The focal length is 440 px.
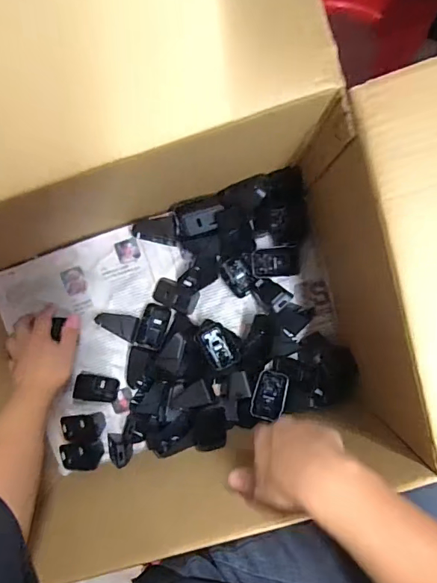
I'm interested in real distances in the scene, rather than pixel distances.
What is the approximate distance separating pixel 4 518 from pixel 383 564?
313mm

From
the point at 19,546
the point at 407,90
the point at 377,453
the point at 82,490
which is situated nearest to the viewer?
the point at 19,546

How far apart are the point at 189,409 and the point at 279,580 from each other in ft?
1.02

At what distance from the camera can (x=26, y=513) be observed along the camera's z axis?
405 millimetres

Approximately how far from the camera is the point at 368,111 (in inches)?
14.90

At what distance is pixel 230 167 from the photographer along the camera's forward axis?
1.869ft

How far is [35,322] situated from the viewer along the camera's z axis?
0.64 metres

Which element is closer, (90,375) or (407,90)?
(407,90)

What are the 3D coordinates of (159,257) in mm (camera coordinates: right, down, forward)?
(-94, -51, 699)

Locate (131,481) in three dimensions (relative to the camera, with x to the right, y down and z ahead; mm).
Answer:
(-129, 281, 614)

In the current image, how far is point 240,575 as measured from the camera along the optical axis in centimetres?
39.4

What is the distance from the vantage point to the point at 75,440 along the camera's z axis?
69.3 cm

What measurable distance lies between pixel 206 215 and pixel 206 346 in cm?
19.2

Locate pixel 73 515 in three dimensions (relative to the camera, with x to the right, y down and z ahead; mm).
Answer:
(-192, 295, 542)

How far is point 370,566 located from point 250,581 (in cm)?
14.5

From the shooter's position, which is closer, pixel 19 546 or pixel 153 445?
pixel 19 546

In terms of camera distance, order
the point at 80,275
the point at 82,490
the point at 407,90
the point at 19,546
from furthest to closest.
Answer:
the point at 80,275
the point at 82,490
the point at 407,90
the point at 19,546

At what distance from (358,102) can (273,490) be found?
13.30 inches

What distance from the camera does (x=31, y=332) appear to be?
24.65 inches

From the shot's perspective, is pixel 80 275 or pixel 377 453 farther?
pixel 80 275

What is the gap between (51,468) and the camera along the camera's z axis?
2.221ft

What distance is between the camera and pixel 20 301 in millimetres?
680

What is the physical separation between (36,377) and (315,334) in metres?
0.41
